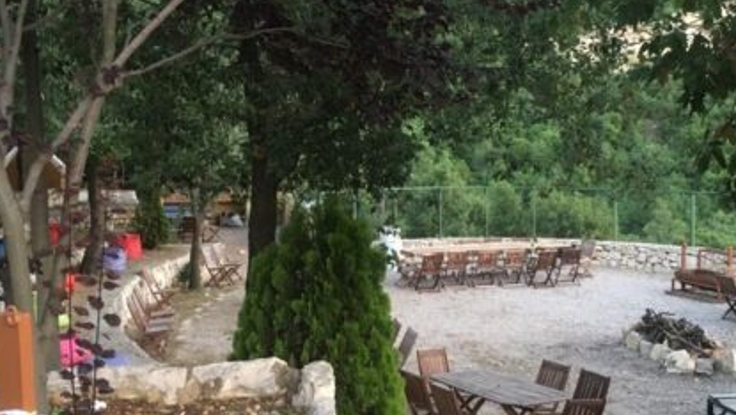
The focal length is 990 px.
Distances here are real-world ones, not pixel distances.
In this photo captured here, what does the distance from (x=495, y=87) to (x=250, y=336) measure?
2.81 metres

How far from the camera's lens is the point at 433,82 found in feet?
15.1

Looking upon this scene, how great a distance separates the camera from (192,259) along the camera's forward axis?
58.4 feet

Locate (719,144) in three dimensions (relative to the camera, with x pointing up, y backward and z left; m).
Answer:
(0.33, -5.11, -1.82)

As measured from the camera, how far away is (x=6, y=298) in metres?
3.83

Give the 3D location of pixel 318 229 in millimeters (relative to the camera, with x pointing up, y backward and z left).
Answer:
(-107, -4774, 238)

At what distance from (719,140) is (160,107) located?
4.08m

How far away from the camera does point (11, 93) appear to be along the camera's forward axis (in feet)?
11.4

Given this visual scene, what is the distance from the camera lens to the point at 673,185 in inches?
1119

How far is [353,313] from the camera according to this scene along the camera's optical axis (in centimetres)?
469

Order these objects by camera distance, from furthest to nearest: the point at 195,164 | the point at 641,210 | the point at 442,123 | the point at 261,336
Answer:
the point at 641,210 > the point at 195,164 > the point at 442,123 > the point at 261,336

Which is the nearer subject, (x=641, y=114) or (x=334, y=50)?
(x=334, y=50)

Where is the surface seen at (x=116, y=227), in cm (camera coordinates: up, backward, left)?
(-43, -2097, 529)

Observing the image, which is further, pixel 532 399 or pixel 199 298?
pixel 199 298

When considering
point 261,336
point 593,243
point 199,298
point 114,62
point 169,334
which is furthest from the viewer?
point 593,243

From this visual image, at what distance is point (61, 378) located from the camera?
13.2ft

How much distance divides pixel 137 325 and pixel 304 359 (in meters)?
8.79

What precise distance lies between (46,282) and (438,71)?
2090mm

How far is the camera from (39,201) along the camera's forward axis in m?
4.49

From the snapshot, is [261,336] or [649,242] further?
[649,242]

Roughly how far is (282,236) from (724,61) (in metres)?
2.66

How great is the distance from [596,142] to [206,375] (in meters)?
5.66

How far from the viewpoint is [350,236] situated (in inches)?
186
